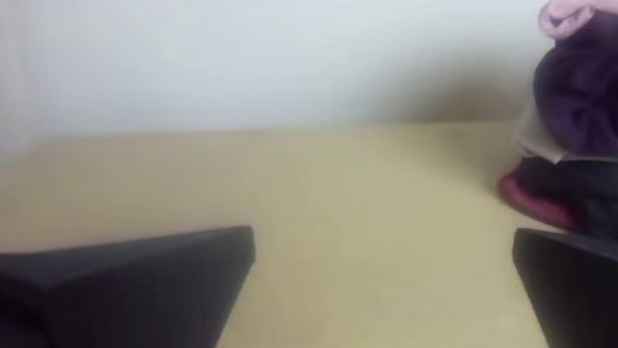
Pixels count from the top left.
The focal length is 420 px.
Q: Is it the point at (370,217) or the point at (576,98) that's farther from the camera?
A: Ranking the point at (370,217) and the point at (576,98) by depth, the farther comes out as the point at (370,217).
Q: Identify whichever of the point at (592,194) and the point at (459,166) lies farther from the camera.
A: Of the point at (592,194) and the point at (459,166), the camera is farther from the point at (459,166).
Q: For this image, determine the depth of the point at (287,190). In inches, please. Roughly is fine.
A: The image puts the point at (287,190) at a depth of 18 in.
